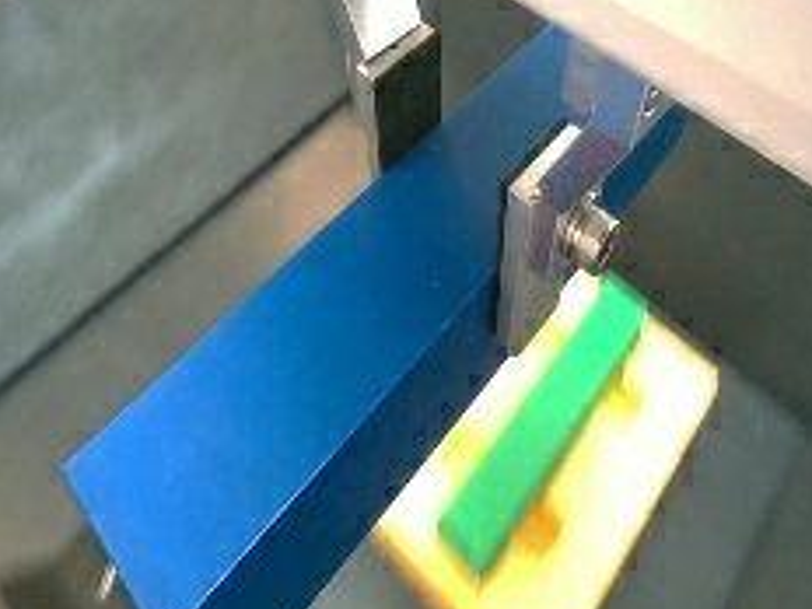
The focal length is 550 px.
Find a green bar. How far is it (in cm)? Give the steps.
Pixel: (502, 488)
Edges: (459, 552), (629, 287)
Apparent span = √((629 − 459)² + (552 − 287)²) = 315 px
Real span ≈ 20.4 cm
Depth = focal length × real span ÷ apparent span = 550 × 20.4 ÷ 315 = 35.6 cm
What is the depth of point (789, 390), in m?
0.44
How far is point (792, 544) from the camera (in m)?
0.39
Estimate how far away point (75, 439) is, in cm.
45.5
